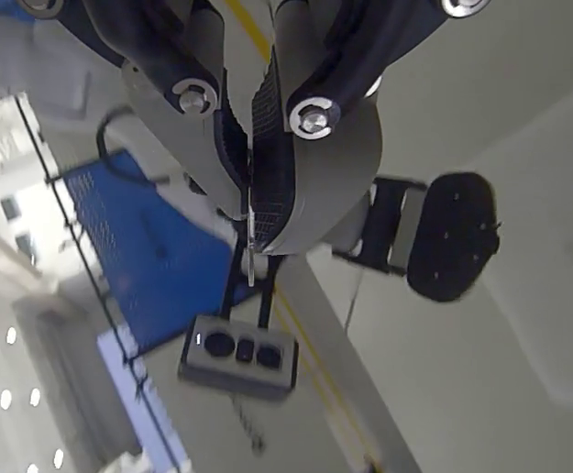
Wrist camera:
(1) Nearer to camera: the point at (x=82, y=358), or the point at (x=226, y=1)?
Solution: the point at (x=226, y=1)
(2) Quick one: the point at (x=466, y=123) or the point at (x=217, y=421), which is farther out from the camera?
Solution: the point at (x=217, y=421)
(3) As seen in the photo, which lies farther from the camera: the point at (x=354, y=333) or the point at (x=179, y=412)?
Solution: the point at (x=179, y=412)
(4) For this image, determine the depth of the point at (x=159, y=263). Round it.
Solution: 2.9 m
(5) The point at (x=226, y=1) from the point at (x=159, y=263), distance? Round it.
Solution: 1.7 m
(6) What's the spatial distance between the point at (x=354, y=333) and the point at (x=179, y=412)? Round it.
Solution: 2.3 m
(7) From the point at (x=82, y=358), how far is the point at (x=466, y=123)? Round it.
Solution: 8.0 m
